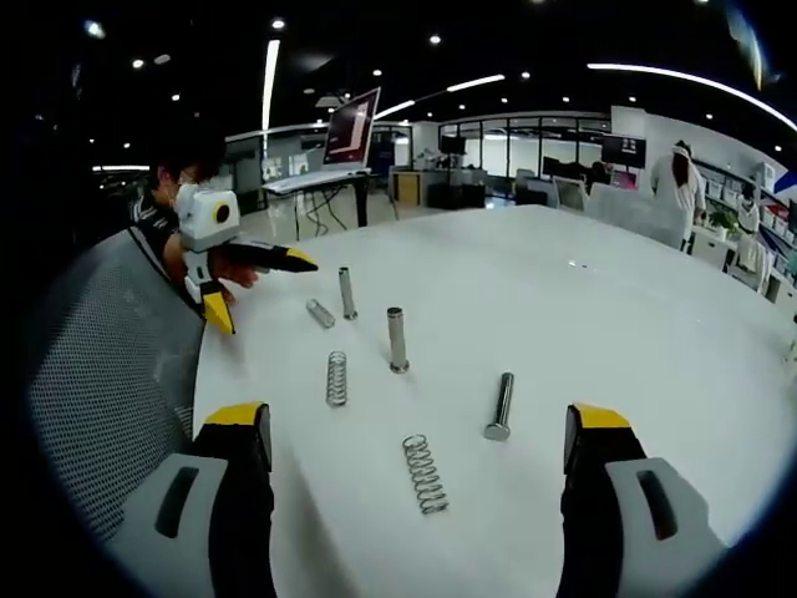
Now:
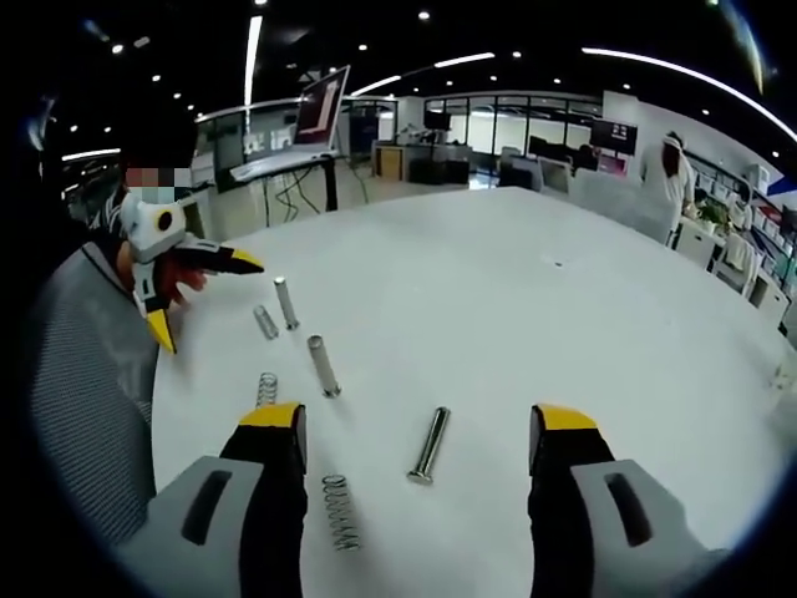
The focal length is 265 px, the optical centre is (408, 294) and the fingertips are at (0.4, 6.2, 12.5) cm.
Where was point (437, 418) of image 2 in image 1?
[505, 380]
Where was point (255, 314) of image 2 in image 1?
[308, 307]
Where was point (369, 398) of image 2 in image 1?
[434, 372]
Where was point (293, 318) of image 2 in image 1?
[352, 308]
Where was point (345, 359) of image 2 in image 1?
[410, 340]
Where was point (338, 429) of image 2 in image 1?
[410, 397]
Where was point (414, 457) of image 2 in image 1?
[490, 412]
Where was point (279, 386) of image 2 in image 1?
[346, 365]
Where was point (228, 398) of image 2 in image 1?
[293, 377]
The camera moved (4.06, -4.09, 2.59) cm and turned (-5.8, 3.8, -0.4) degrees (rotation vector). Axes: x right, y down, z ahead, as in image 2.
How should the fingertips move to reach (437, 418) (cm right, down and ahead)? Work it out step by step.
In image 1: (505, 380)
Lens distortion: small
Without the rotation = (505, 380) rotated by (5.8, -3.8, 0.4) degrees = (483, 350)
Disparity in y = 350 - 418 = -68 px
Pixels from centre = 350 - 294 = 56 px
Depth = (focal length * move down - pixels from centre * move ahead) / disparity = (265 * (-4.09) - 56 * 2.59) / (-68) = (-1083.85 - 145.04) / (-68) = -1228.89 / (-68) = 18.1 cm
Right of the camera: about 2.1 cm
Down from the camera: about 9.2 cm
From the fingertips = (right, down, depth) - fingertips = (2.1, 9.2, 18.1) - (0.4, 6.2, 12.5) = (1.7, 3.0, 5.6) cm
Is that point where the fingertips would close? no
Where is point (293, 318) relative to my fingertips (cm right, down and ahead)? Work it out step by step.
In image 1: (352, 308)
Lens distortion: too large to triangulate
Depth: about 26.5 cm
Right of the camera: about -12.4 cm
Down from the camera: about 2.5 cm
From the fingertips = (right, down, depth) - fingertips = (-12.4, 2.5, 26.5) - (0.4, 6.2, 12.5) = (-12.8, -3.7, 14.0) cm
Is that point where the fingertips would close? no
